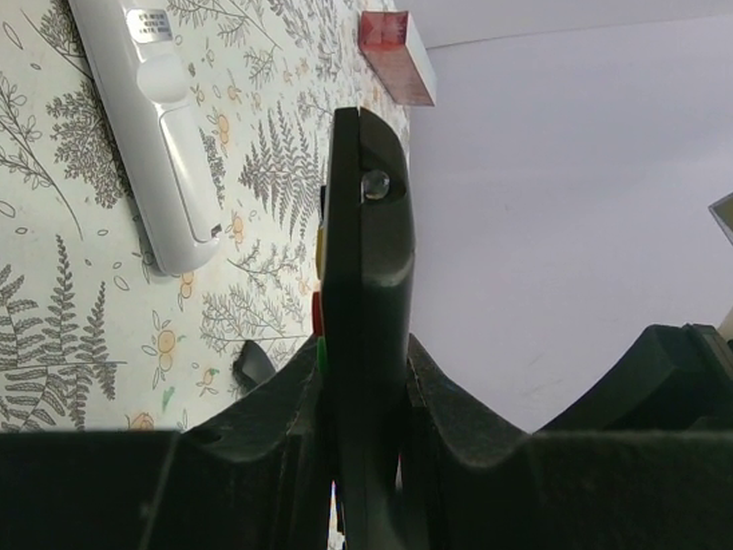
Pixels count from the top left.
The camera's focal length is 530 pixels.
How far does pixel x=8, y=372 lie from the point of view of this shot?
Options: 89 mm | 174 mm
174 mm
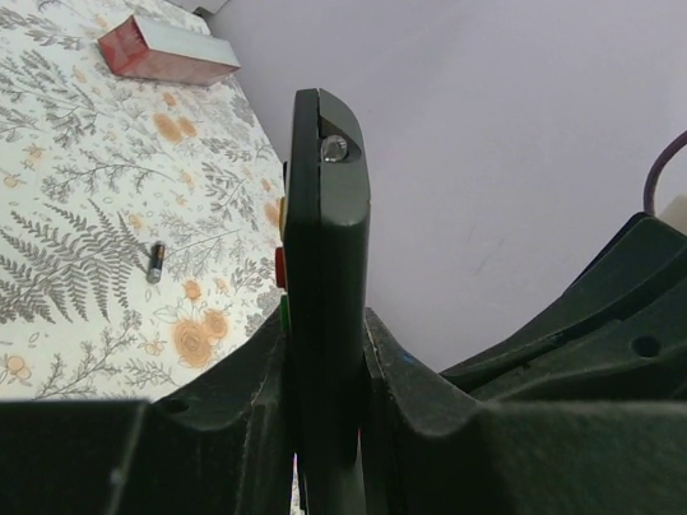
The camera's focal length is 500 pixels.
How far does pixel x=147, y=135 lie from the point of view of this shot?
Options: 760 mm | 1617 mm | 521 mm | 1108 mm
521 mm
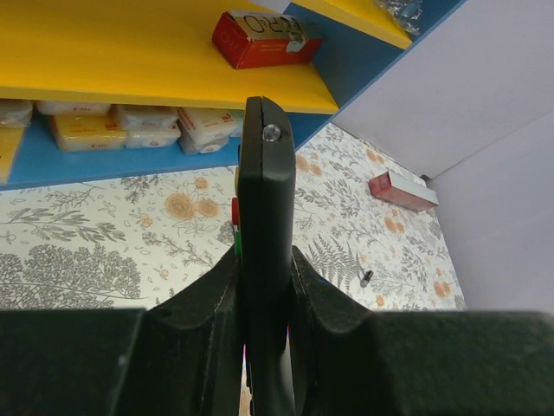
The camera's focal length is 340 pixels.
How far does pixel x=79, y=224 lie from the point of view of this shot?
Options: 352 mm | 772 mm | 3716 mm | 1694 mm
352 mm
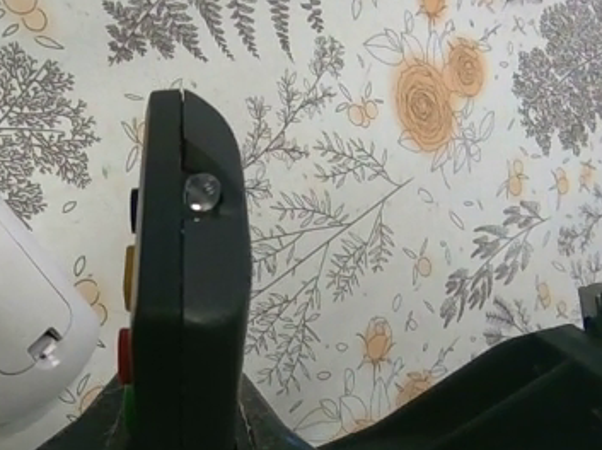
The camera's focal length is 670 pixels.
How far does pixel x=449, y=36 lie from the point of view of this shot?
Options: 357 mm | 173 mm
357 mm
